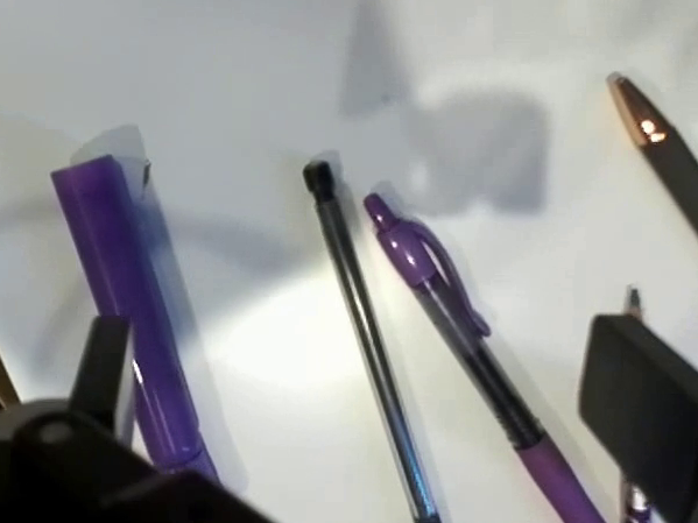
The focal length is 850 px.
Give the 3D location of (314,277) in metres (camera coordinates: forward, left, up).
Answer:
(0.257, 0.011, -0.005)

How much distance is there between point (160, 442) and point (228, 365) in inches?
1.24

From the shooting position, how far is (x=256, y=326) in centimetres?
25.7

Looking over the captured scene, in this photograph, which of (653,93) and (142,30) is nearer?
(142,30)

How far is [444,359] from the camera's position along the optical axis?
0.877 ft

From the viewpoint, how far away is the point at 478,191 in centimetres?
25.9

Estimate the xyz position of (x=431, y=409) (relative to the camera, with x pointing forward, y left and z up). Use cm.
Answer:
(27.0, -2.4, -4.5)

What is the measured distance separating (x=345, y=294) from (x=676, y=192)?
0.320 feet

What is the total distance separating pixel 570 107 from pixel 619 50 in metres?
0.020

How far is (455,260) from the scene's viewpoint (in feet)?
0.859

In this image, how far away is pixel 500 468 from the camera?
0.277 metres

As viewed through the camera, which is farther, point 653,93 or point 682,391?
point 653,93

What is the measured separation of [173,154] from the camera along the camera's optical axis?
0.801 ft

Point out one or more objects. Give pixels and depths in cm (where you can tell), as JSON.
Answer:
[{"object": "purple marker", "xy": [136, 296], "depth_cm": 23.7}, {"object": "purple clip pen", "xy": [464, 343], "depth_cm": 26.0}, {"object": "patterned pencil", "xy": [636, 518]}, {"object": "thin black pencil", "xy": [365, 319], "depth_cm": 25.6}]

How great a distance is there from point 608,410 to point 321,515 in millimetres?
133

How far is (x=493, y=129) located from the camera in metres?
0.256

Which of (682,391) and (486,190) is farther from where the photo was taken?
(486,190)

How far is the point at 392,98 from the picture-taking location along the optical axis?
0.250 metres
